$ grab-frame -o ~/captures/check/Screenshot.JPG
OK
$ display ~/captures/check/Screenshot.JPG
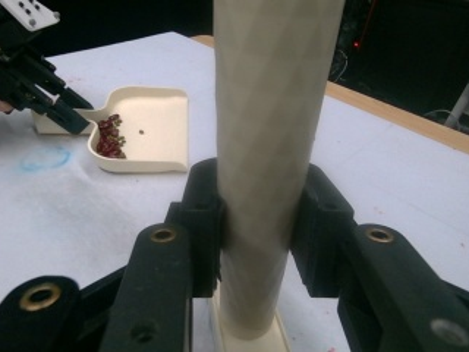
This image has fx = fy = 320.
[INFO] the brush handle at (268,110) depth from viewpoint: 6.6 centimetres
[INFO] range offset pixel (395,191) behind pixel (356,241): 26.5 centimetres
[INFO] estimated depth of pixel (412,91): 170.9 centimetres
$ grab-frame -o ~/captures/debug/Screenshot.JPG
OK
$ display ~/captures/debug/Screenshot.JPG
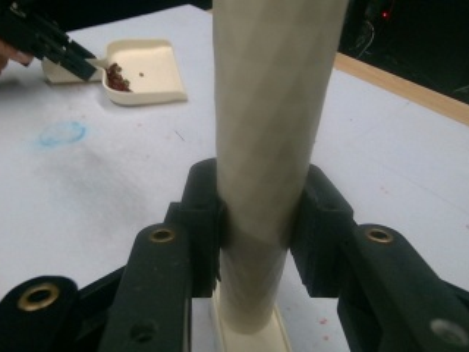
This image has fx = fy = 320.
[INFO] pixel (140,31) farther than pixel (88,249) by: 32.8 centimetres
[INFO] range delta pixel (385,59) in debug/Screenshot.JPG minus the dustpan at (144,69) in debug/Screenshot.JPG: 146.6 centimetres
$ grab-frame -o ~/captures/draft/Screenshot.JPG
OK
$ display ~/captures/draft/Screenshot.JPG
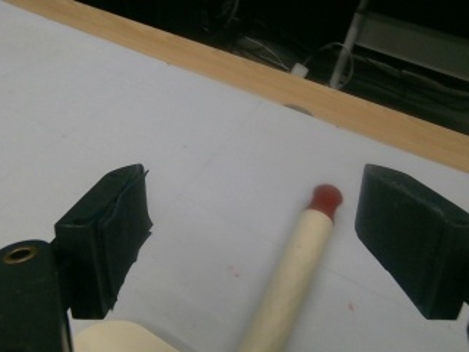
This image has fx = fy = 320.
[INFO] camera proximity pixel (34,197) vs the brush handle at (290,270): The brush handle at (290,270)
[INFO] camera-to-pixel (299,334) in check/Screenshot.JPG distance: 21.4 centimetres
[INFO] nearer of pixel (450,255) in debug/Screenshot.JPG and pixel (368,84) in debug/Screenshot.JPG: Pixel (450,255) in debug/Screenshot.JPG
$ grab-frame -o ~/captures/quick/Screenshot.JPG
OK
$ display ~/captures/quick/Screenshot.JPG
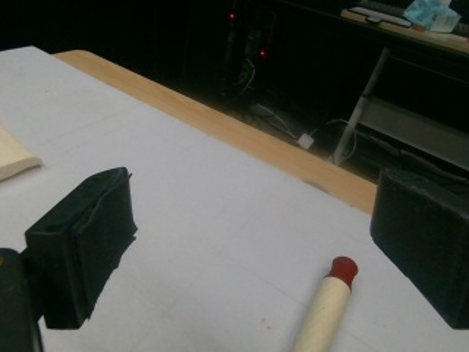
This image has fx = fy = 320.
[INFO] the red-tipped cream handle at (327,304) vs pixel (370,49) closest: The red-tipped cream handle at (327,304)
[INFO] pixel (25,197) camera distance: 28.9 centimetres
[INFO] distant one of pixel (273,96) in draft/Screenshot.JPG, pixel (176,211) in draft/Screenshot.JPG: Pixel (273,96) in draft/Screenshot.JPG
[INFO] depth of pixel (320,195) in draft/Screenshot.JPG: 22.1 centimetres
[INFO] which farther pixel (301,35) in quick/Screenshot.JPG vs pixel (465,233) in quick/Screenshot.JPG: Pixel (301,35) in quick/Screenshot.JPG
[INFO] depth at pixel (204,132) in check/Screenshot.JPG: 39.9 centimetres
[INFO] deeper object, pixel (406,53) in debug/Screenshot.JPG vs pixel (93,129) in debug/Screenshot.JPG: Pixel (406,53) in debug/Screenshot.JPG
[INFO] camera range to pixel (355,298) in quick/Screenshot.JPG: 26.8 centimetres
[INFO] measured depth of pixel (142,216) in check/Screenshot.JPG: 28.4 centimetres
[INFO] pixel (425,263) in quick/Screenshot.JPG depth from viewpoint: 7.8 centimetres
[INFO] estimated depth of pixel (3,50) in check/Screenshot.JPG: 29.5 centimetres
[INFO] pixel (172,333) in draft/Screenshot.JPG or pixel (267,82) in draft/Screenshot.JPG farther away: Pixel (267,82) in draft/Screenshot.JPG
